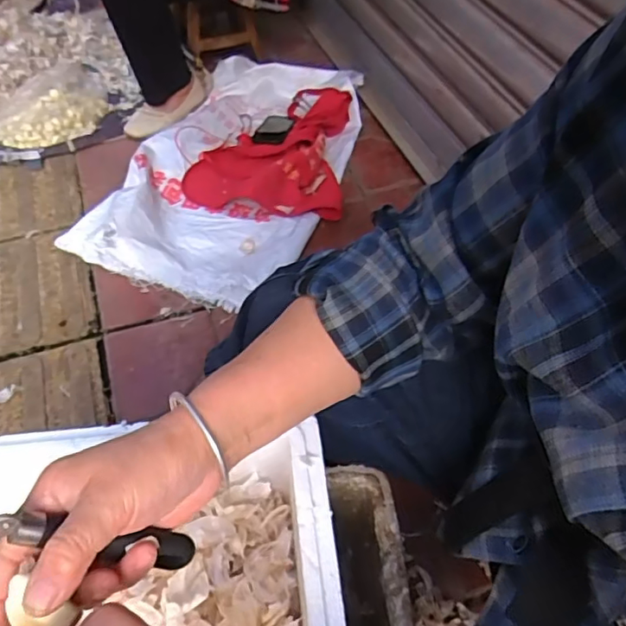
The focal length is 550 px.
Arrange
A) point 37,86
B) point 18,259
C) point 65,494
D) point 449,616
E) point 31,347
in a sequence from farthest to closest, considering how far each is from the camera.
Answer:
point 37,86, point 18,259, point 31,347, point 449,616, point 65,494

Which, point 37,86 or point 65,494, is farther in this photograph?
point 37,86

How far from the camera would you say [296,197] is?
120.9 cm

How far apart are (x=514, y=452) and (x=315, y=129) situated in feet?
3.550

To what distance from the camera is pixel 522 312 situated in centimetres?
27.6

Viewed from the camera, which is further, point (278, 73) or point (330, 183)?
point (278, 73)

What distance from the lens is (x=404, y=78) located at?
1.344 m

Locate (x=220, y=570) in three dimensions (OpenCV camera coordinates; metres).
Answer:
(-0.070, 0.193, 0.411)

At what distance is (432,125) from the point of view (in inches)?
50.92

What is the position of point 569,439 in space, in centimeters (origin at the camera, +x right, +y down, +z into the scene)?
(11.5, 5.7, 24.6)

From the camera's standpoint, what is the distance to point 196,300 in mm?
1033

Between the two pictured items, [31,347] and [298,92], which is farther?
[298,92]

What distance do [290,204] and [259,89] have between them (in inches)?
17.82

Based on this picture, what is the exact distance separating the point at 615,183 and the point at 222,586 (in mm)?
366

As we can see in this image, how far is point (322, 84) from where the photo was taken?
4.853ft

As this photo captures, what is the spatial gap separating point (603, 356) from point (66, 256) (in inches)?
41.66

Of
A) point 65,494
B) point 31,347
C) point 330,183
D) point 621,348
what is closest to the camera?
point 621,348

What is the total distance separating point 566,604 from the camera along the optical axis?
1.002 ft

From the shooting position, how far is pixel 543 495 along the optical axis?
319mm

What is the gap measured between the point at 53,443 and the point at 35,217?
2.978 feet

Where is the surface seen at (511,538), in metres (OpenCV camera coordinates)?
(0.125, 0.142, 0.344)

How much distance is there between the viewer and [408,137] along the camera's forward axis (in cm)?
131.4

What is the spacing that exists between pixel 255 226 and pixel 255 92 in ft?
1.681
